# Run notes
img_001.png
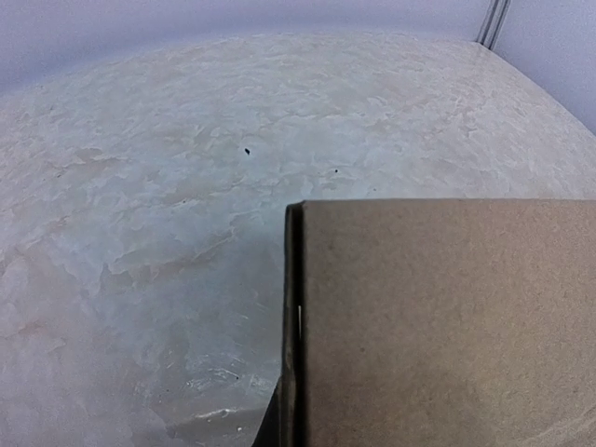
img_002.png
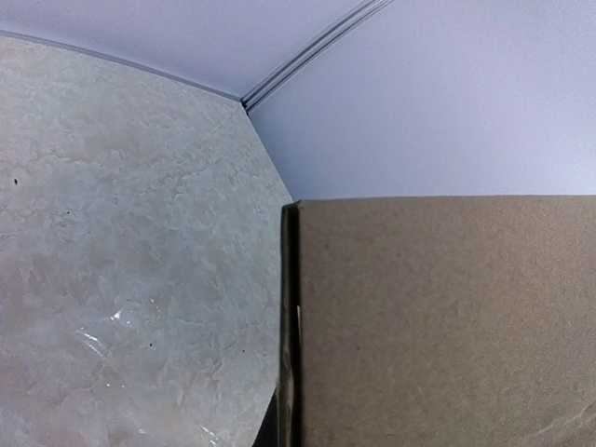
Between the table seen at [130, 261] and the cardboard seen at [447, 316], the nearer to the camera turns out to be the cardboard.
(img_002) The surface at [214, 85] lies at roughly 69.8 centimeters from the camera.
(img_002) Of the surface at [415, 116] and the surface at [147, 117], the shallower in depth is the surface at [147, 117].
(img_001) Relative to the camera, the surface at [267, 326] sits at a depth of 15.7 centimeters.
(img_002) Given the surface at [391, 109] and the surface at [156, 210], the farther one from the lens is the surface at [391, 109].
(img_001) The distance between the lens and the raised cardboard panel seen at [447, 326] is 4.7 centimeters.
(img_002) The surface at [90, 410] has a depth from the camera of 20.1 centimeters.
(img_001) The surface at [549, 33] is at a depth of 42.7 centimeters.
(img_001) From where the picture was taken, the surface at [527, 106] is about 36.6 centimeters away.
